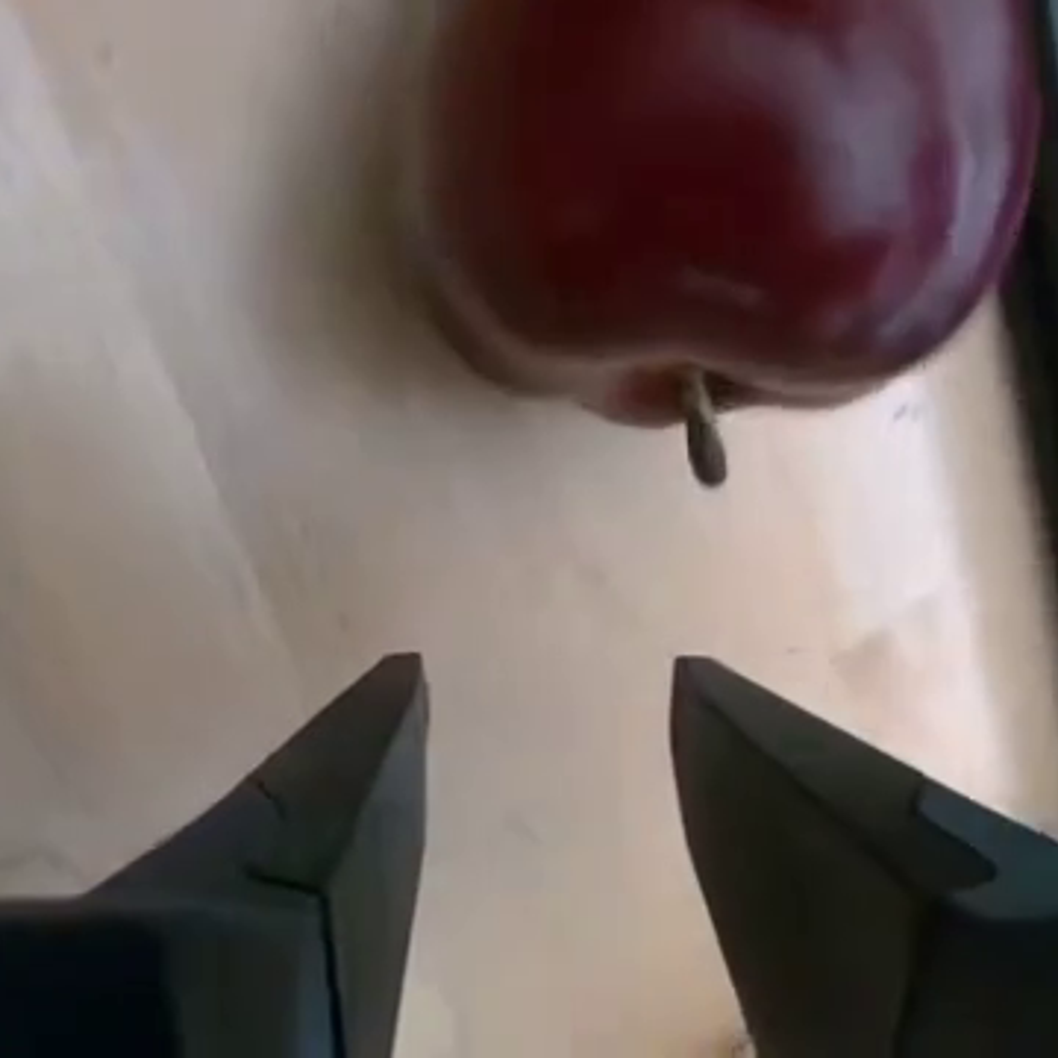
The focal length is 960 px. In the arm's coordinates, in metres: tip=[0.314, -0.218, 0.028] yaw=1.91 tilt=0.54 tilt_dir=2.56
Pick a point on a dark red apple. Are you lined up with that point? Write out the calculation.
Dark red apple: pixel (724, 174)
Where the gripper would land: (426, 645)
Offset right in the picture ≈ 0.007 m
Offset up in the picture ≈ 0.054 m
Picture right, in the arm's axes = (cos(yaw), sin(yaw)) = (cos(1.91), sin(1.91)) = (-0.333, 0.943)
Picture up, in the arm's axes = (-sin(yaw), cos(yaw)) = (-0.943, -0.333)
Move = offset right × picture right + offset up × picture up = 0.007 × (-0.333, 0.943) + 0.054 × (-0.943, -0.333) = (-0.053, -0.011) m
Goal = tip + move = (0.314, -0.218) + (-0.053, -0.011) = (0.261, -0.229) m
Length of the move = √((-0.053)² + (-0.011)²) = 0.054 m
Lined up (within 0.02 m)? 0.054 ≥ 0.02, so no
